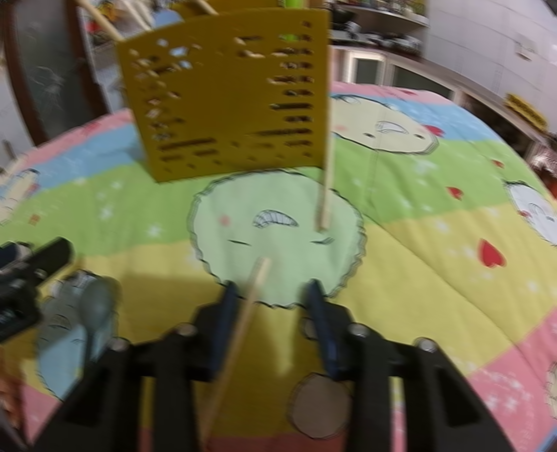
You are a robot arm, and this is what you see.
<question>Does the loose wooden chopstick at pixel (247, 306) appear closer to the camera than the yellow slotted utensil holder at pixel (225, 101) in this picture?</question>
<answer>Yes.</answer>
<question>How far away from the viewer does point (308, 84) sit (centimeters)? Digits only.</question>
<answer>14.3</answer>
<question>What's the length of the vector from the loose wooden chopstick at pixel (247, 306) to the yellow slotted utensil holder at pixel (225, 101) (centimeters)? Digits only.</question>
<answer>13.5</answer>
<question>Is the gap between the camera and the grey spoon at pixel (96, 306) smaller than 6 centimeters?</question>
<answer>No.</answer>
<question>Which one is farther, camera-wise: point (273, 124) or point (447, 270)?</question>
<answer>point (273, 124)</answer>
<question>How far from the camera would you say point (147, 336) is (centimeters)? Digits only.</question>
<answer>10.3</answer>
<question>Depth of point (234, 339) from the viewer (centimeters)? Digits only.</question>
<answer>10.4</answer>
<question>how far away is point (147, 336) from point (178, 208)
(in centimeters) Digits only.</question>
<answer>9.5</answer>
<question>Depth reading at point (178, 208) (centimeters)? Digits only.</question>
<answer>16.3</answer>
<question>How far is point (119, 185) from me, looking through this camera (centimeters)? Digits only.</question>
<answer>18.7</answer>
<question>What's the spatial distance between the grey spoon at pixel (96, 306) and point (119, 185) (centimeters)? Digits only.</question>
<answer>12.8</answer>
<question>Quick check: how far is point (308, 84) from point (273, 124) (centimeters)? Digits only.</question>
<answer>4.0</answer>
